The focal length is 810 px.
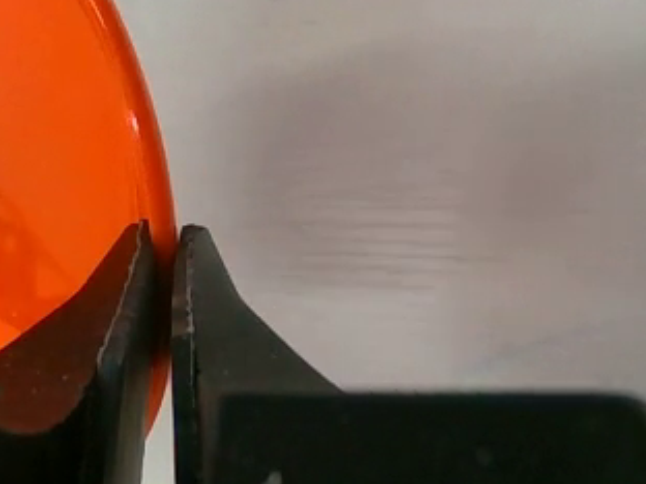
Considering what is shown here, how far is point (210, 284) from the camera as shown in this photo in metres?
0.11

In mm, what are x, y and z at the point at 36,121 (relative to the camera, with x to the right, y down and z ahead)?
(-63, -26, 171)

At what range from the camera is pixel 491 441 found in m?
0.04

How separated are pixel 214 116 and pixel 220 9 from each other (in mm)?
48

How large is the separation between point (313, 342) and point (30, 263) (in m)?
0.13

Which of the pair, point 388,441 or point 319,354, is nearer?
point 388,441

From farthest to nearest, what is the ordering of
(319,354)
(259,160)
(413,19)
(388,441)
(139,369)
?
(259,160), (319,354), (413,19), (139,369), (388,441)

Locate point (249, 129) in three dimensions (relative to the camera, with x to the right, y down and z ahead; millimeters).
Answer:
(-30, -46, 330)

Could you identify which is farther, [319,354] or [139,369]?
[319,354]

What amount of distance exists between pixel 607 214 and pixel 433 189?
0.184 feet

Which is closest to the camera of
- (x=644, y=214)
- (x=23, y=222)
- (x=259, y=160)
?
(x=23, y=222)

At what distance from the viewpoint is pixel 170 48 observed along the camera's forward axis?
0.37 meters

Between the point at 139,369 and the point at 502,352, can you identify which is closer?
the point at 139,369

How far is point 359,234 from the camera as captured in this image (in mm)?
289

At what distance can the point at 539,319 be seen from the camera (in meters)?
0.24

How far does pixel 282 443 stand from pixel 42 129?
15.3 cm

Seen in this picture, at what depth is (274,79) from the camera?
0.32m

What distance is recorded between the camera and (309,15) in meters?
0.31

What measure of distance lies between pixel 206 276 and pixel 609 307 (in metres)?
0.15

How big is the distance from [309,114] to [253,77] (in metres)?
0.04

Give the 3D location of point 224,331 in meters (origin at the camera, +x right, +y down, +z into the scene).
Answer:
(-0.012, 0.010, 0.096)

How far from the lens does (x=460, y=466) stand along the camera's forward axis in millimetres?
35

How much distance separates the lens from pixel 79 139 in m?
0.16
